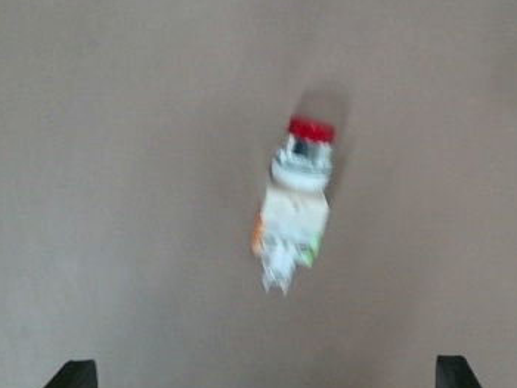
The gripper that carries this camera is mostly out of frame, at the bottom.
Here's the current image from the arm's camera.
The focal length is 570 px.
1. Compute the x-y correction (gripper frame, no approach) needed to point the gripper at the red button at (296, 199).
6 mm to the right, then 32 mm up
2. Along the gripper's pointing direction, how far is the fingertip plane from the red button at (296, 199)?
110 mm
